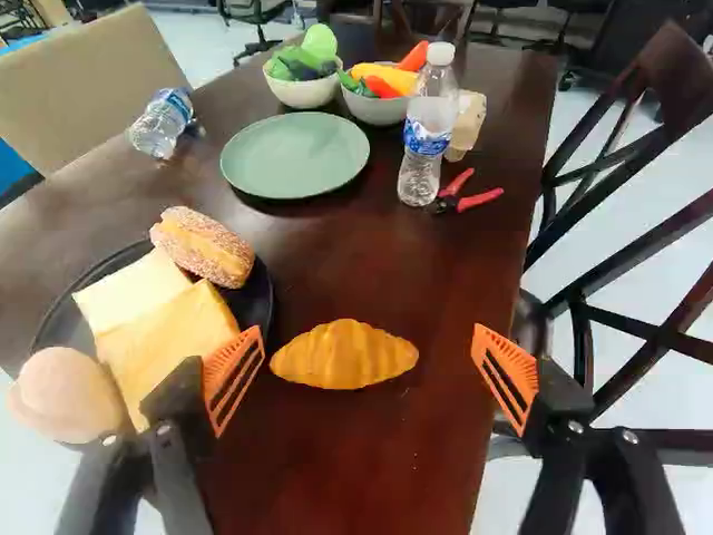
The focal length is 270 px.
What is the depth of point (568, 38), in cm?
253.3
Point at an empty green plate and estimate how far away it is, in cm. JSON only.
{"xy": [295, 156], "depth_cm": 47.4}
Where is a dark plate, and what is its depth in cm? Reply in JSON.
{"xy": [61, 323], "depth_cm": 28.6}
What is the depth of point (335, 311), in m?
0.31
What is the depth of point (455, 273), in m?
0.34
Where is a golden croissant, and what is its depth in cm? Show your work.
Pixel: (344, 354)
Endpoints: (273, 354), (418, 354)
Size in the image = 418 - 273 = 145 px
True size ≈ 14.0 cm
Distance from the camera = focal length * true size / size in the image = 270 * 14.0 / 145 = 26.1 cm
